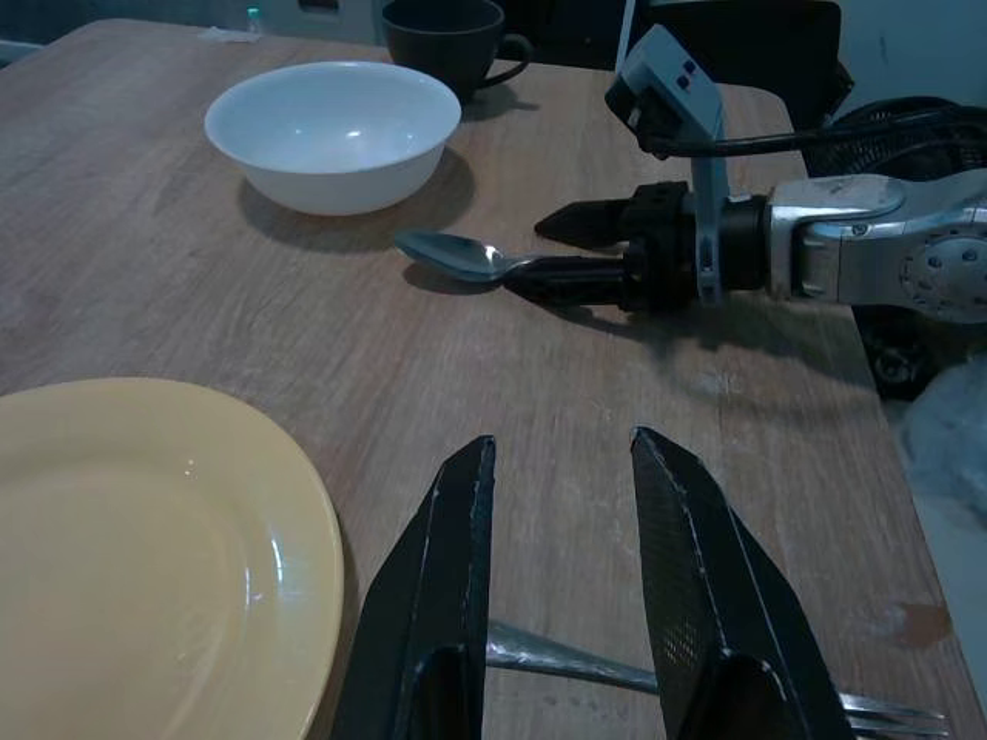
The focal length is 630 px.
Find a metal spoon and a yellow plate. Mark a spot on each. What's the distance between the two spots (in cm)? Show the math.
Metal spoon: at (464, 258), depth ≈ 35.0 cm
Yellow plate: at (173, 548), depth ≈ 22.5 cm
Gap in the image plane ≈ 16.0 cm
Depth gap = 35.0 - 22.5 = 12.5 cm
Straight-line distance = √(gap in the image plane² + depth gap²) = √(16.0² + 12.5²) = 20.3 cm
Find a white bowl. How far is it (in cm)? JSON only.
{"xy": [330, 137], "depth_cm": 43.4}
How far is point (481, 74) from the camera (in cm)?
51.1
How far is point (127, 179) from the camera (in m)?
0.41
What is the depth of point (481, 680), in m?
0.07
